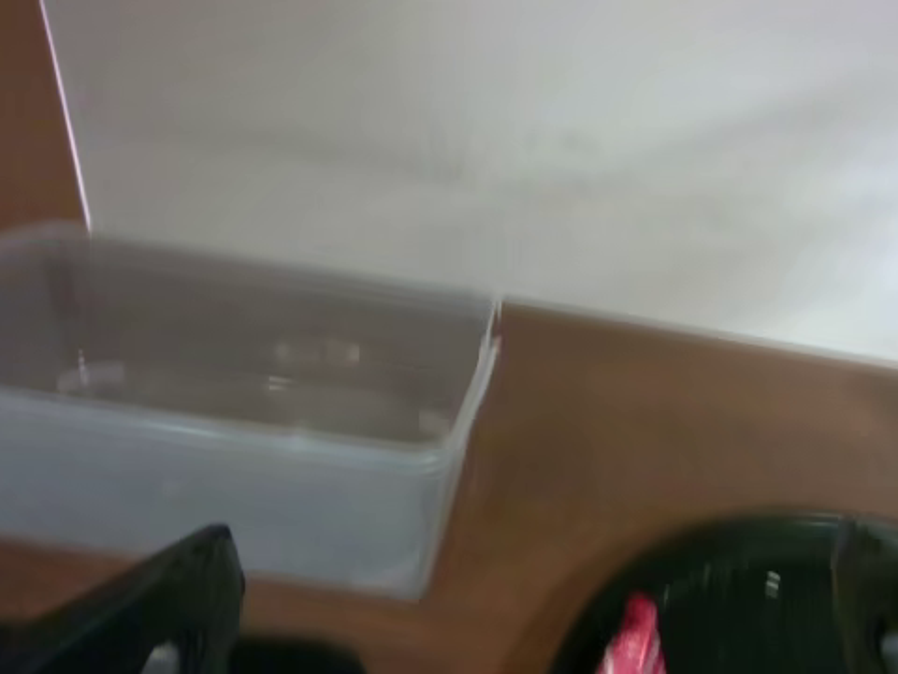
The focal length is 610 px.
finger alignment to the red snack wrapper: 3 cm to the right and 14 cm down
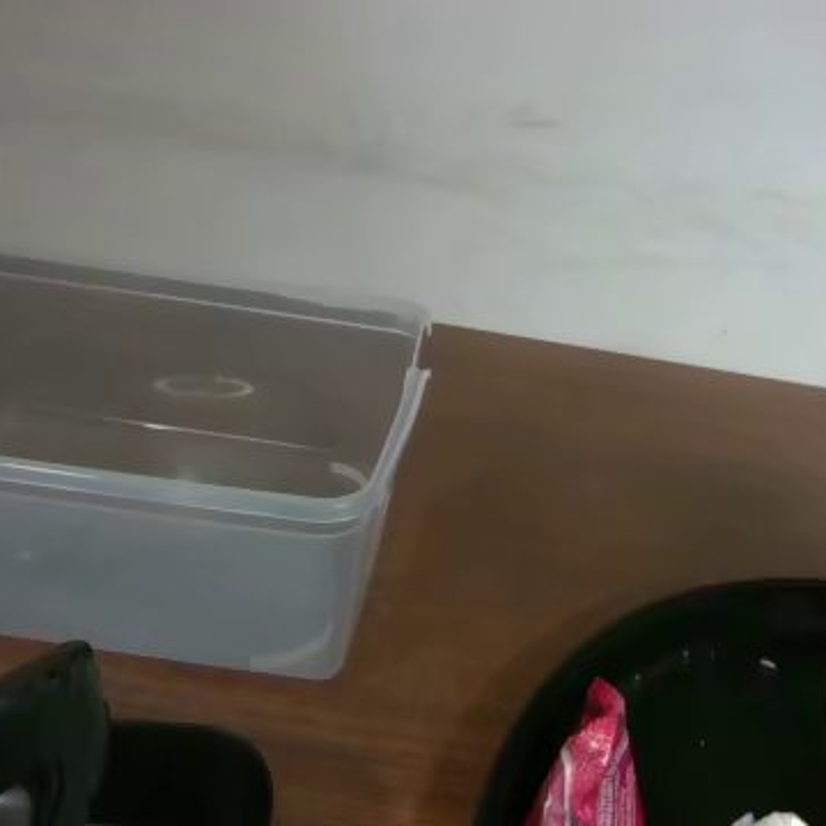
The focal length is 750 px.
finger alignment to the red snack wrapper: 4 cm to the right and 14 cm down
